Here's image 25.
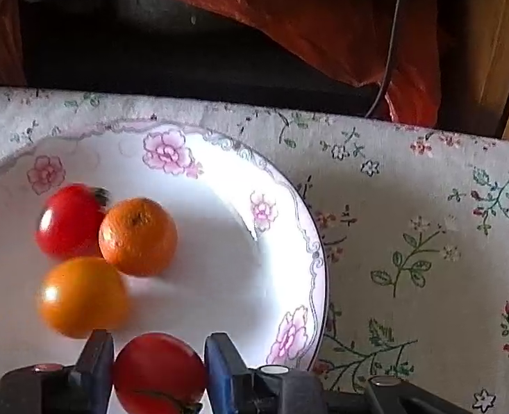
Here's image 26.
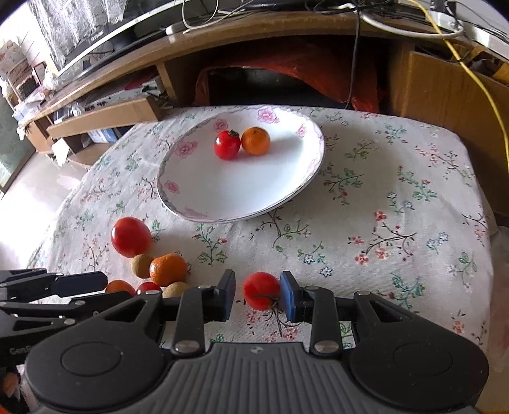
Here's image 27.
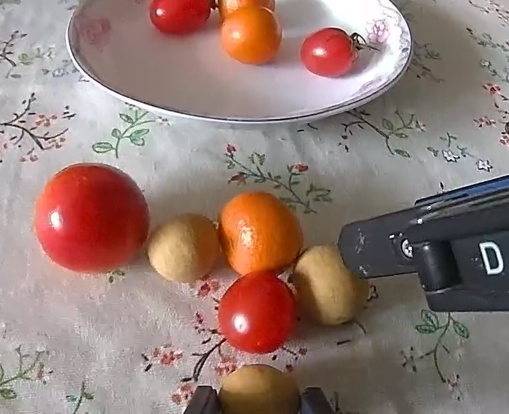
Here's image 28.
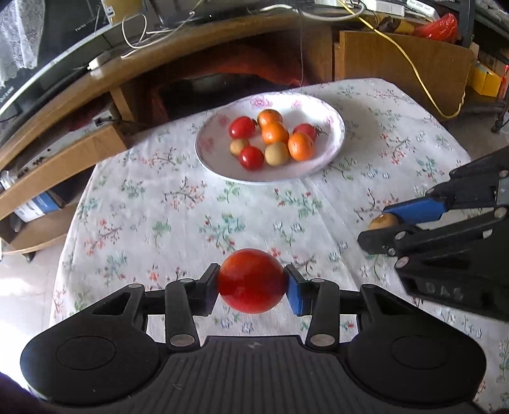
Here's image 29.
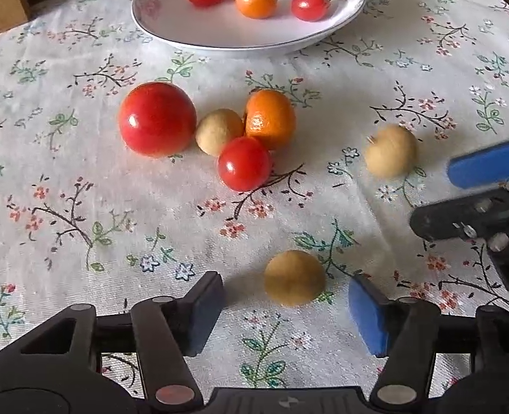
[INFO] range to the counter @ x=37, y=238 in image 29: 18.2 centimeters
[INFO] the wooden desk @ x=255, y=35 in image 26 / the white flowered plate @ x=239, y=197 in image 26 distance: 23.8 centimeters
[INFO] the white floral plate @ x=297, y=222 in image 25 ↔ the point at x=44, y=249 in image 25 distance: 11.3 centimeters
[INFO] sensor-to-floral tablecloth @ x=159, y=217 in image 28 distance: 25.9 centimeters
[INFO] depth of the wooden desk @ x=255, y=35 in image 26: 25.6 centimeters
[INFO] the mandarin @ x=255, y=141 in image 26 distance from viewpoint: 24.7 centimeters
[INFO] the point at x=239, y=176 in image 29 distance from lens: 18.1 centimeters
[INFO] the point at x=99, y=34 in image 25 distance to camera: 37.7 centimeters
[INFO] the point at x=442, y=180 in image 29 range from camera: 19.2 centimeters
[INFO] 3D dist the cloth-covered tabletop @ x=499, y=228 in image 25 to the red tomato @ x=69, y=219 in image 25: 19.8 centimeters
